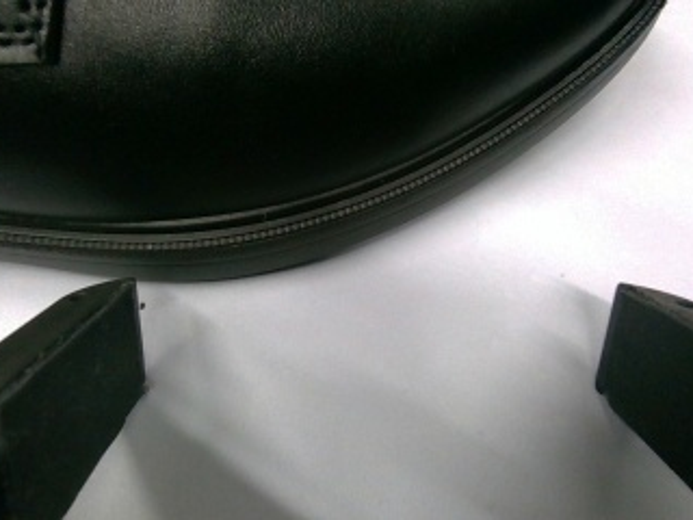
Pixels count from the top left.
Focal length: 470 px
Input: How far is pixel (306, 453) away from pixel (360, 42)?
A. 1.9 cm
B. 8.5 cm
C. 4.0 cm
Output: B.
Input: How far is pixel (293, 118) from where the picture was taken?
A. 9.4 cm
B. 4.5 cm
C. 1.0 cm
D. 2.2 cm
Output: A.
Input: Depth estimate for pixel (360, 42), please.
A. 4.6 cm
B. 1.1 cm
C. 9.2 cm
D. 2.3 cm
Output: C.
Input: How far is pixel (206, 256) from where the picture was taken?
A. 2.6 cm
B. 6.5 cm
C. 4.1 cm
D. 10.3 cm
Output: D.
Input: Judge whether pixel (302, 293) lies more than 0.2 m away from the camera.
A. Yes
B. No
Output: B.
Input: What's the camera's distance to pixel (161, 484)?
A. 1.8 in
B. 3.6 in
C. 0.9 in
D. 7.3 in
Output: B.
